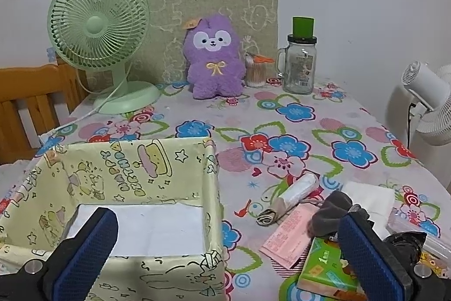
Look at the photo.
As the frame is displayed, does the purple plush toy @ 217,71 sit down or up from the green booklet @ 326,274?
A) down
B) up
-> B) up
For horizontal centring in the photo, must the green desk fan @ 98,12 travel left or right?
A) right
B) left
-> A) right
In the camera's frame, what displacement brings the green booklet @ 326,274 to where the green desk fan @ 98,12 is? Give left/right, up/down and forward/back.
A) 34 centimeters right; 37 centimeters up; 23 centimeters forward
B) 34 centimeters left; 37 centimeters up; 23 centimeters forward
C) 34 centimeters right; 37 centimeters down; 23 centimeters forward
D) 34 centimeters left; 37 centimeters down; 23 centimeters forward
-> B) 34 centimeters left; 37 centimeters up; 23 centimeters forward
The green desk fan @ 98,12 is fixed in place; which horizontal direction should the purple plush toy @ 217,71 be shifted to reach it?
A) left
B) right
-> A) left
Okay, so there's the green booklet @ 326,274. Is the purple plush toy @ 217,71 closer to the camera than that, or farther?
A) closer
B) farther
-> B) farther
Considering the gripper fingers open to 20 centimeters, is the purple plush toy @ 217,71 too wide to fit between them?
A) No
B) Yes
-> A) No
